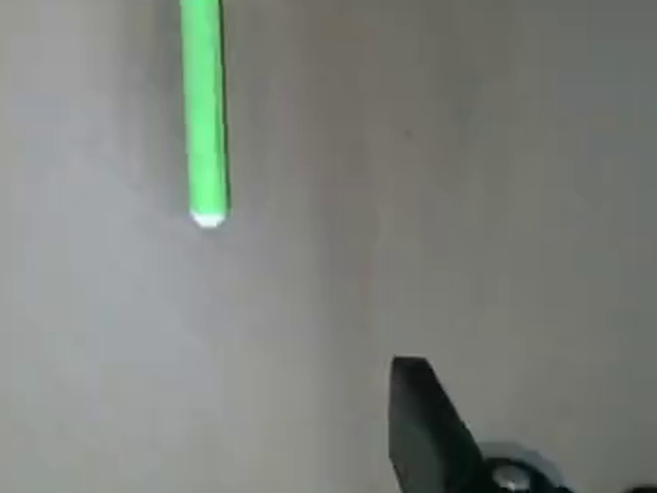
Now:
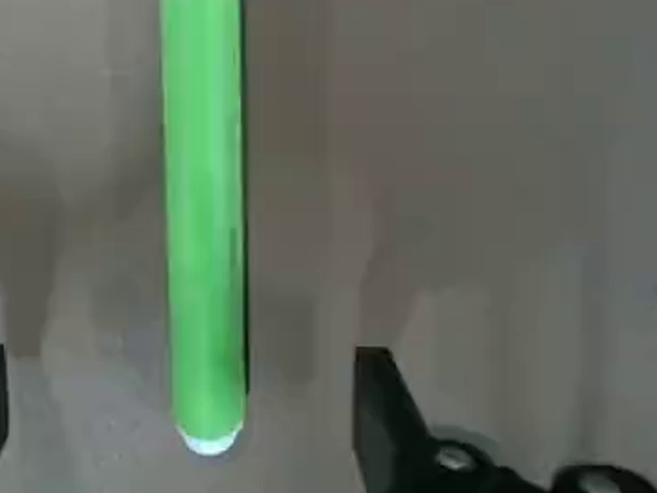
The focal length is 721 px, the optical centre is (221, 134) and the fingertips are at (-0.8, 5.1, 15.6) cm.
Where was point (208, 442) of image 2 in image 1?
[208, 217]
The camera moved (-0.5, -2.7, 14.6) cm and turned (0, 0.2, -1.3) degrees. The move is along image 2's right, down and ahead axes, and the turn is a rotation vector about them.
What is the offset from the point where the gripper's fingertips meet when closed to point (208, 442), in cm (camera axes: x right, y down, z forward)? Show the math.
In image 1: (208, 217)
Lens distortion: small
With the camera's turn undone = (208, 217) rotated by (0, -0.2, 1.3) degrees = (204, 217)
Parallax in y = 217 - 442 = -225 px
Pixels from centre = 217 - 134 = 83 px
Depth = (focal length * move down - pixels from centre * move ahead) / parallax = (721 * (-2.7) - 83 * 14.6) / (-225) = (-1946.7 - 1211.8) / (-225) = -3158.5 / (-225) = 14.0 cm
Right of the camera = (x - centre x) * depth / focal length = (208 - 221) * 14.0 / 721 = -0.3 cm
Down from the camera = (y - centre y) * depth / focal length = (442 - 134) * 14.0 / 721 = 6.0 cm
From the fingertips = (right, down, depth) - fingertips = (-0.3, 6.0, 14.0) - (-0.8, 5.1, 15.6) = (0.5, 0.9, -1.6) cm
Is that point where the fingertips would close? yes
